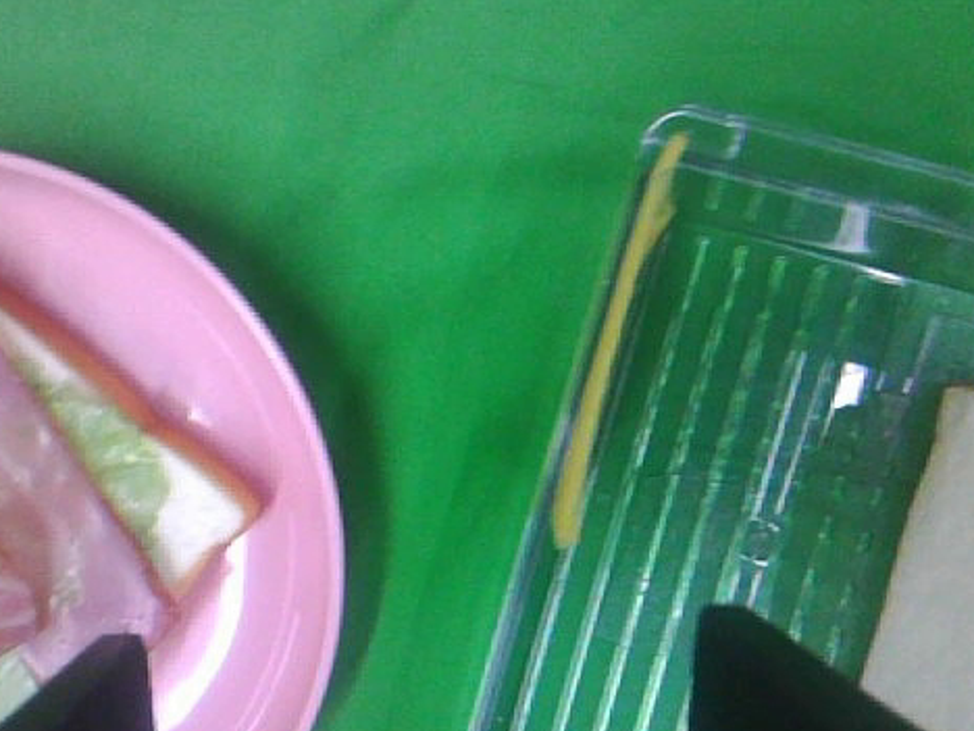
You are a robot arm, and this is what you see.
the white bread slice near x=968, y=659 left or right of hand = right
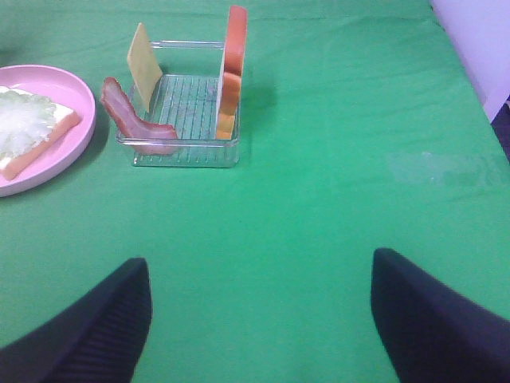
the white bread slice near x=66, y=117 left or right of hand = left
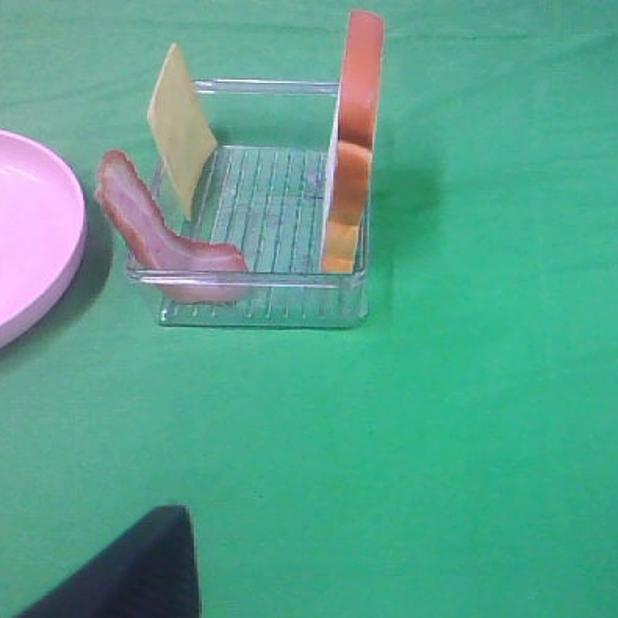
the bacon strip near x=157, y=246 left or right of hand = left
